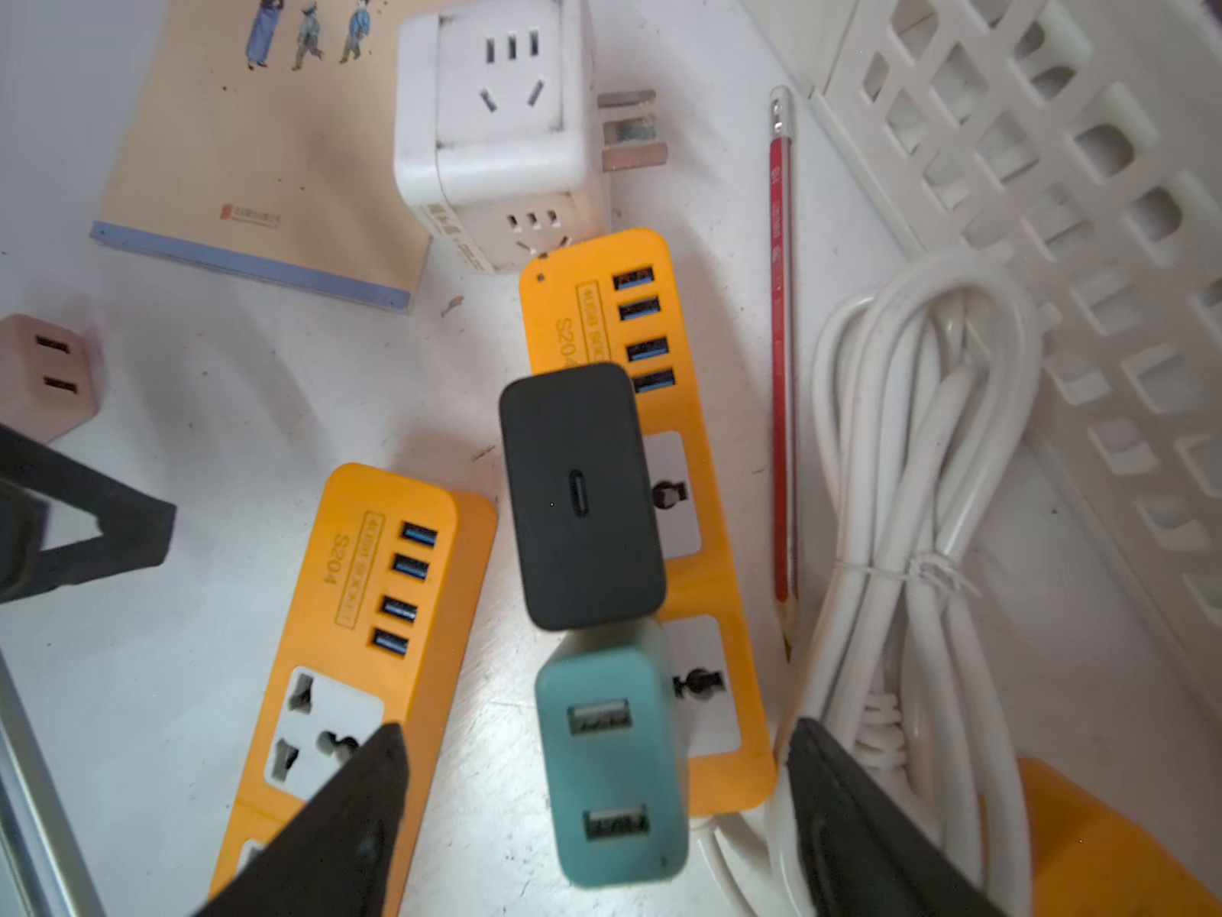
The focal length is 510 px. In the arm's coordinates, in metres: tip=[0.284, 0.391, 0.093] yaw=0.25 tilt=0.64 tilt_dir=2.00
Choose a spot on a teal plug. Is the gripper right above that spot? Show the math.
Teal plug: pixel (615, 754)
Where the gripper would land: (607, 741)
Offset right in the image ≈ 0.002 m
Offset up in the image ≈ -0.001 m
Image right, in the arm's axes = (cos(yaw), sin(yaw)) = (cos(0.25), sin(0.25)) = (0.969, 0.247)
Image up, in the arm's axes = (-sin(yaw), cos(yaw)) = (-0.247, 0.969)
Move = offset right × image right + offset up × image up = 0.002 × (0.969, 0.247) + (-0.001) × (-0.247, 0.969) = (0.002, 0.000) m
Target = tip + move = (0.284, 0.391) + (0.002, 0.000) = (0.286, 0.391) m
Length of the move = √(0.002² + 0.000²) = 0.002 m
Lined up (within 0.02 m)? 0.002 < 0.02, so yes
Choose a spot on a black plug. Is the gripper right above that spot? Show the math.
Black plug: pixel (582, 491)
Where the gripper would land: (607, 741)
Offset right in the image ≈ -0.005 m
Offset up in the image ≈ 0.046 m
Image right, in the arm's axes = (cos(yaw), sin(yaw)) = (cos(0.25), sin(0.25)) = (0.969, 0.247)
Image up, in the arm's axes = (-sin(yaw), cos(yaw)) = (-0.247, 0.969)
Move = offset right × image right + offset up × image up = -0.005 × (0.969, 0.247) + 0.046 × (-0.247, 0.969) = (-0.016, 0.043) m
Target = tip + move = (0.284, 0.391) + (-0.016, 0.043) = (0.268, 0.434) m
Length of the move = √((-0.016)² + 0.043²) = 0.046 m
Lined up (within 0.02 m)? 0.046 ≥ 0.02, so no
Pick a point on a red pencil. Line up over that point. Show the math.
Red pencil: pixel (779, 340)
Where the gripper would land: (607, 741)
Offset right in the image ≈ 0.051 m
Offset up in the image ≈ 0.102 m
Image right, in the arm's axes = (cos(yaw), sin(yaw)) = (cos(0.25), sin(0.25)) = (0.969, 0.247)
Image up, in the arm's axes = (-sin(yaw), cos(yaw)) = (-0.247, 0.969)
Move = offset right × image right + offset up × image up = 0.051 × (0.969, 0.247) + 0.102 × (-0.247, 0.969) = (0.024, 0.111) m
Target = tip + move = (0.284, 0.391) + (0.024, 0.111) = (0.308, 0.502) m
Length of the move = √(0.024² + 0.111²) = 0.114 m
Lined up before moving (within 0.02 m)? 0.114 ≥ 0.02, so no
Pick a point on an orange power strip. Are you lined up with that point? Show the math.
Orange power strip: pixel (588, 317)
Where the gripper would land: (607, 741)
Offset right in the image ≈ -0.011 m
Offset up in the image ≈ 0.101 m
Image right, in the arm's axes = (cos(yaw), sin(yaw)) = (cos(0.25), sin(0.25)) = (0.969, 0.247)
Image up, in the arm's axes = (-sin(yaw), cos(yaw)) = (-0.247, 0.969)
Move = offset right × image right + offset up × image up = -0.011 × (0.969, 0.247) + 0.101 × (-0.247, 0.969) = (-0.036, 0.095) m
Target = tip + move = (0.284, 0.391) + (-0.036, 0.095) = (0.248, 0.486) m
Length of the move = √((-0.036)² + 0.095²) = 0.102 m
Lined up (within 0.02 m)? 0.102 ≥ 0.02, so no
